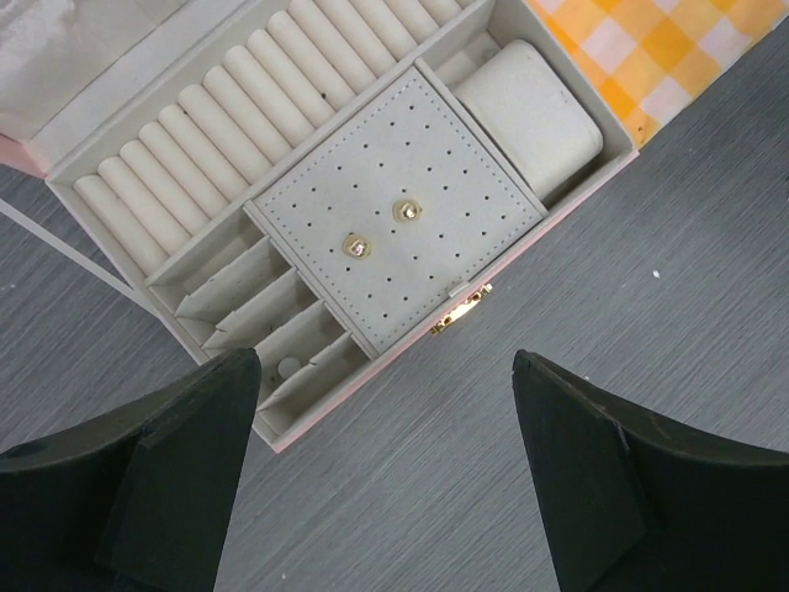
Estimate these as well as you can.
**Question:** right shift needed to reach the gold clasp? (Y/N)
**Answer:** Y

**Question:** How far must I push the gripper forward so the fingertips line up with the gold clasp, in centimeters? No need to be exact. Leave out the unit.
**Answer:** 7

